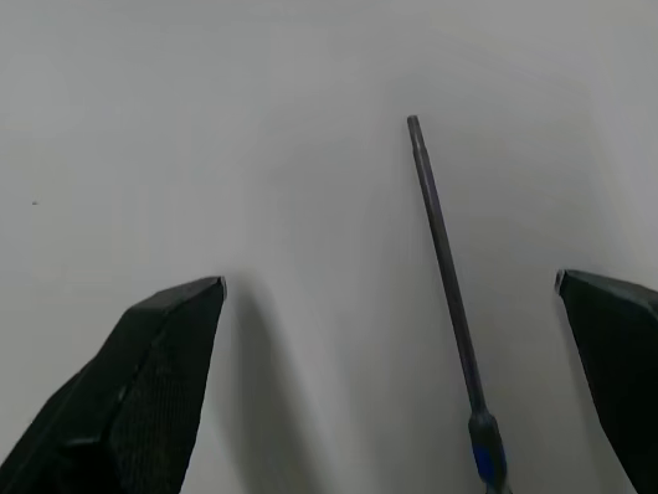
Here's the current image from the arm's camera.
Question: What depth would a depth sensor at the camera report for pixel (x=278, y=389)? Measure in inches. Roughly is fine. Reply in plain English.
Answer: 4in or so.

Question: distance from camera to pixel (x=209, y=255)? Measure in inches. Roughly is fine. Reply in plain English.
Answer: Its depth is about 5in.

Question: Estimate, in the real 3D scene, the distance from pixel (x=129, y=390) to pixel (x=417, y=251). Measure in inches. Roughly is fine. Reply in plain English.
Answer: approx 3in

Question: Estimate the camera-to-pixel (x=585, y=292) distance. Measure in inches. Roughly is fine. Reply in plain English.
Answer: It's roughly 4in from the lens.

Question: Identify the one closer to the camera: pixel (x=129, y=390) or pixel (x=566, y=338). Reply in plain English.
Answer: Pixel (x=129, y=390), I think.

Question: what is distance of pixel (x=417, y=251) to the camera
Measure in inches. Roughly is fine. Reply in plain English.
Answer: I'd say 4in.

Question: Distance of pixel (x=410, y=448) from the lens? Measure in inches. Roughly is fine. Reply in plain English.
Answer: Close to 4in.

